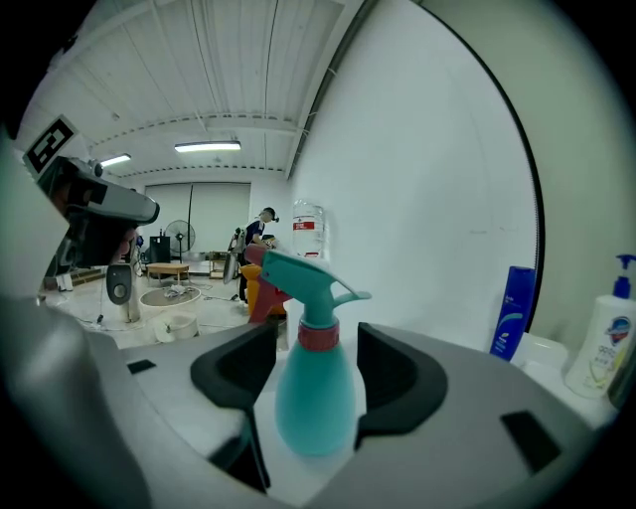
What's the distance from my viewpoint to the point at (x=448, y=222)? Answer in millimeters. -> Around 317mm.
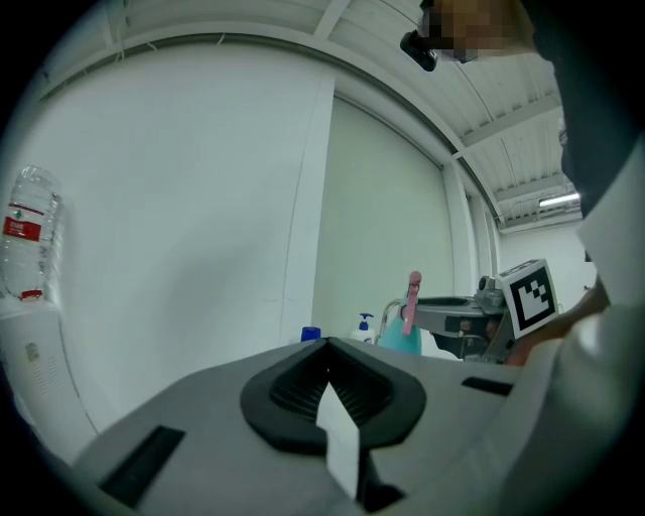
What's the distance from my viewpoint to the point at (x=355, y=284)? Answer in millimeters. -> Around 743mm.
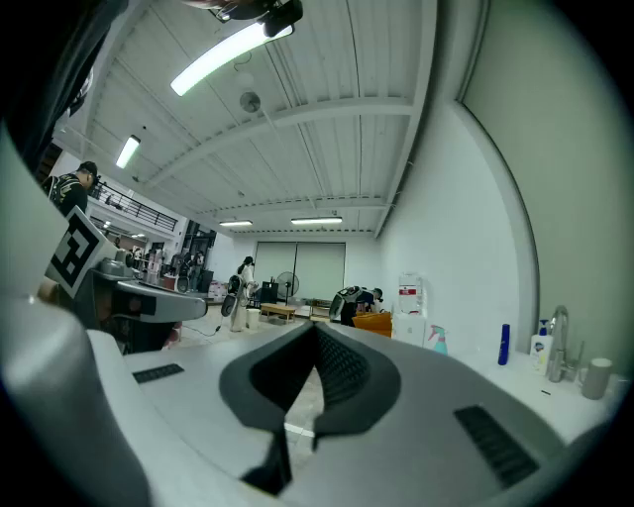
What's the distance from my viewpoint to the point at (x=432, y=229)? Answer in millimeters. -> Around 1265mm.
